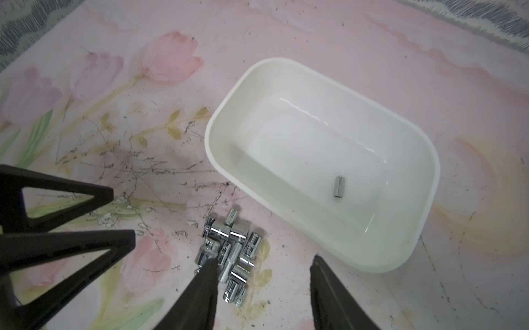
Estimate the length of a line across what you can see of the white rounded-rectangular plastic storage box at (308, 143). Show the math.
Physical size ~ 24.4 cm
Edge pixels: (232, 89), (423, 224)
Apparent size = sqrt((423 - 232)**2 + (224 - 89)**2) = 234 px
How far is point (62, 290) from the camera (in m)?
0.114
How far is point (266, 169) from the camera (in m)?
0.265
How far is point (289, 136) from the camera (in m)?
0.278
